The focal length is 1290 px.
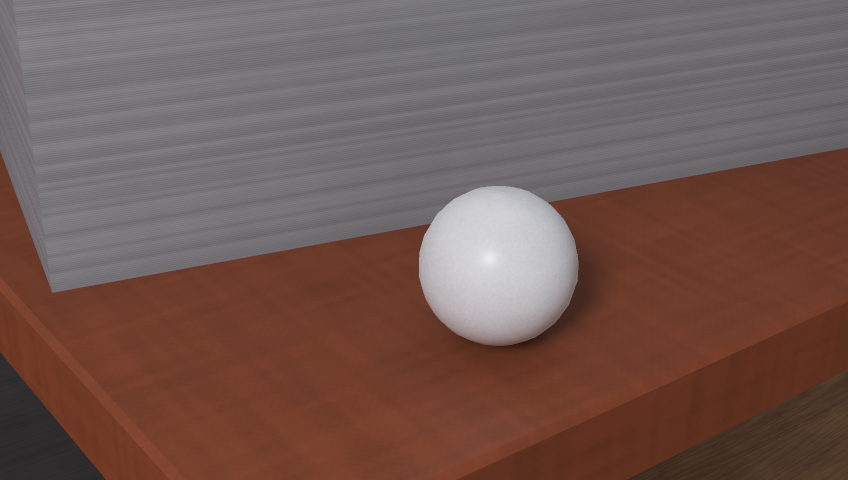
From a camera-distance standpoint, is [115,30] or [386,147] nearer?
[115,30]

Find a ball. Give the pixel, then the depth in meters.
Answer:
(498,265), 0.326 meters

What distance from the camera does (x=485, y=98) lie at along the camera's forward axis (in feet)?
1.333

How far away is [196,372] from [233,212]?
2.57 inches

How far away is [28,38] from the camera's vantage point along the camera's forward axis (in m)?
0.341

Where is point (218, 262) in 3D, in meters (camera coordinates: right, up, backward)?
(-0.062, -0.007, -0.393)

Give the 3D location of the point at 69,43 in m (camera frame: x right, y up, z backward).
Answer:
(-0.095, 0.053, -0.346)

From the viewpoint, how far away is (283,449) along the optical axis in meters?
0.309

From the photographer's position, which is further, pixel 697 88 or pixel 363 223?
pixel 697 88

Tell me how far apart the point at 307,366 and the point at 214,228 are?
67mm

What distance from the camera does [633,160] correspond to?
1.447 ft

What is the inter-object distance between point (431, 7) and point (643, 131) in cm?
9.5

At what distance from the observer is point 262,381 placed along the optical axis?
1.099 ft

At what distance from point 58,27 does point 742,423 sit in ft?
5.045

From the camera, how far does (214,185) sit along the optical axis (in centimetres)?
38.1

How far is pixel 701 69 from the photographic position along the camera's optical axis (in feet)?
1.431

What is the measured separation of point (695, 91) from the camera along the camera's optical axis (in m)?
0.439

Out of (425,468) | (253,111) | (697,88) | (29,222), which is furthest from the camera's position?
(697,88)
